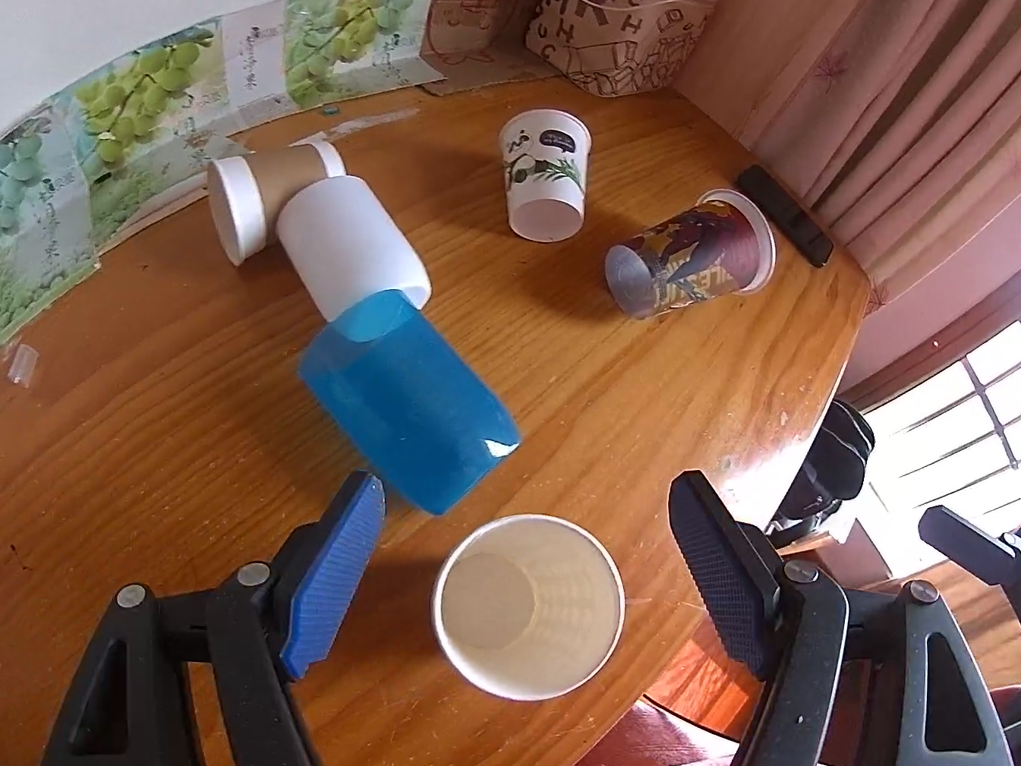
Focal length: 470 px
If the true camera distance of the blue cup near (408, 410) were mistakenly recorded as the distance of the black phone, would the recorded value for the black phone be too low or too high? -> Too low.
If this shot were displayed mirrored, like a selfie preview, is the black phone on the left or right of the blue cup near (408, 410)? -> Left.
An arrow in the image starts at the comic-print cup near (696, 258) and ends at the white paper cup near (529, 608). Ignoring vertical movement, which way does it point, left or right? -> Left.
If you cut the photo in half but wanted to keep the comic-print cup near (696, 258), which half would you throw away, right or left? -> Left.
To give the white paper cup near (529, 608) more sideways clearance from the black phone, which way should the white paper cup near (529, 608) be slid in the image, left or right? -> Left.
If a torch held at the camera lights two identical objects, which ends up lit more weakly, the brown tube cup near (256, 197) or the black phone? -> The black phone.
